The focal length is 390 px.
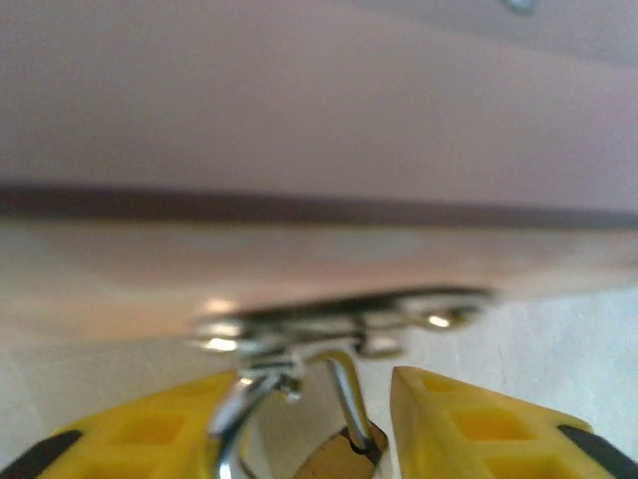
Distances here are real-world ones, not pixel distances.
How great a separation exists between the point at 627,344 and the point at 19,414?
0.200m

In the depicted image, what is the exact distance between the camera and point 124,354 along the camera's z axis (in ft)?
0.291

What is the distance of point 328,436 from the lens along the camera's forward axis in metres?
0.102

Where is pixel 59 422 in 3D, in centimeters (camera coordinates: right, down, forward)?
(-5.3, 3.8, 8.1)

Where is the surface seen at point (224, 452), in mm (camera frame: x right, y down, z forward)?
(-17, 40, 74)

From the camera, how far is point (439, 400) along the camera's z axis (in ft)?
0.236

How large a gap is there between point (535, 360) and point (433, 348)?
0.044 m

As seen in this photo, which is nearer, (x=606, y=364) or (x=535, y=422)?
(x=535, y=422)

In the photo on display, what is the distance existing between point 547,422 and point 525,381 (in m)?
0.076

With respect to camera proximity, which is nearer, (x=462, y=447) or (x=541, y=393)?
(x=462, y=447)

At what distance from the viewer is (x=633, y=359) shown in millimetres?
154

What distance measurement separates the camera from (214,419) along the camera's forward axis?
0.224ft

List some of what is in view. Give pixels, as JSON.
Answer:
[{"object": "pink picture tin", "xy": [300, 131]}]

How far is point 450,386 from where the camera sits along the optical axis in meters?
0.078

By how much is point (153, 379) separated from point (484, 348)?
0.101 m

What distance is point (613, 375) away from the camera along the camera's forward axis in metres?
0.147

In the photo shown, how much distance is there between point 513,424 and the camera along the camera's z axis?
0.217 feet

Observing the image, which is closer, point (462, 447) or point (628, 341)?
point (462, 447)
